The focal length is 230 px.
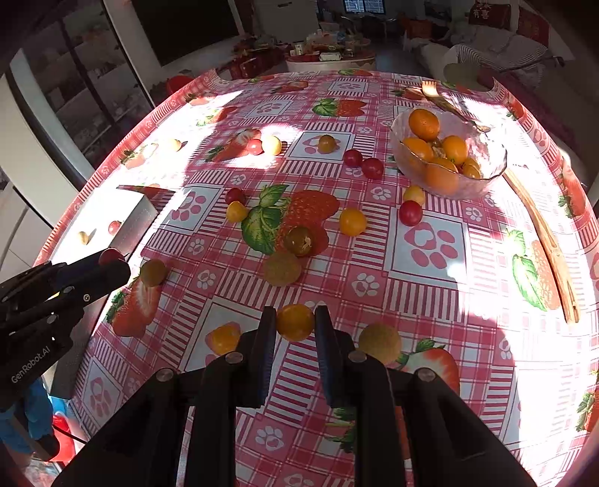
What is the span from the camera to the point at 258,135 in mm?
295

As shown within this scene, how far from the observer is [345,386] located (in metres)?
0.07

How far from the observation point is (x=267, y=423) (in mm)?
119

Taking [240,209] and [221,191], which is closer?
[240,209]

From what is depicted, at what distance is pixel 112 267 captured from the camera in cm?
11.7

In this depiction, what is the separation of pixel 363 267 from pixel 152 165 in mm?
388

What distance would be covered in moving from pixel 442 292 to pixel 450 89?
0.49m

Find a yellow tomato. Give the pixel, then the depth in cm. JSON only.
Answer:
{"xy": [295, 322], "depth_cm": 10.6}

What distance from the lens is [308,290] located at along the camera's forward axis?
0.537ft

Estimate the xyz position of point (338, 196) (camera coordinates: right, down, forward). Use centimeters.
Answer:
(4.2, -5.4, 20.4)

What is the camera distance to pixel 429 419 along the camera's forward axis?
0.04 m

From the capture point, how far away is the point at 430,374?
60 millimetres

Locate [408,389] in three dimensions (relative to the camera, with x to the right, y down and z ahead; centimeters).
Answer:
(3.8, 4.4, 6.0)

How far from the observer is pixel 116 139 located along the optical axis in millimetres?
1293

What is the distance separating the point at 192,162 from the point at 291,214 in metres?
0.20

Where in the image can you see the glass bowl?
(490, 165)

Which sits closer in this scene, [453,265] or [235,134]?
[453,265]

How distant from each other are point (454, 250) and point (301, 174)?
6.50 inches

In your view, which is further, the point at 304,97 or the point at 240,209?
the point at 304,97
